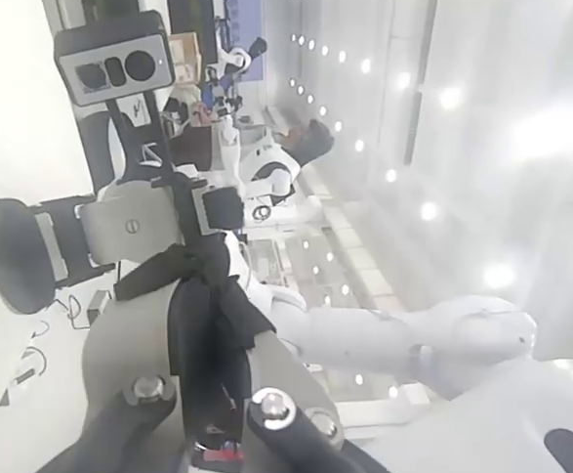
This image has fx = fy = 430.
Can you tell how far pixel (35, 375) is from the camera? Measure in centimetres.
164.8 centimetres.
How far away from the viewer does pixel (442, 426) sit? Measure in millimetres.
415 millimetres or so.
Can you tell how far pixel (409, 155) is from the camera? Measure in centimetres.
It's about 610.0 centimetres away.
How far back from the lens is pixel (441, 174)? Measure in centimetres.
Approximately 558.2 centimetres.
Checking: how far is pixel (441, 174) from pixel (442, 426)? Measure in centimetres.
I'd say 546.8 centimetres.
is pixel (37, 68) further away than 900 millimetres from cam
no
